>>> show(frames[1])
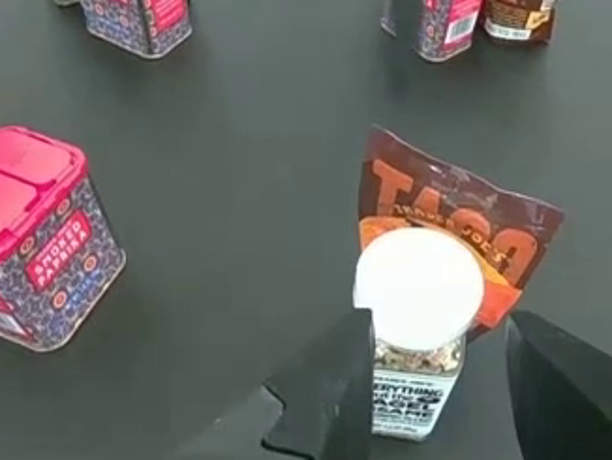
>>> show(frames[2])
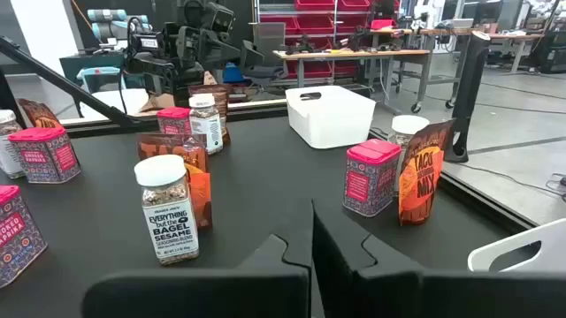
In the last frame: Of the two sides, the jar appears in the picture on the left.
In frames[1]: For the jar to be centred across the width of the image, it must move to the left.
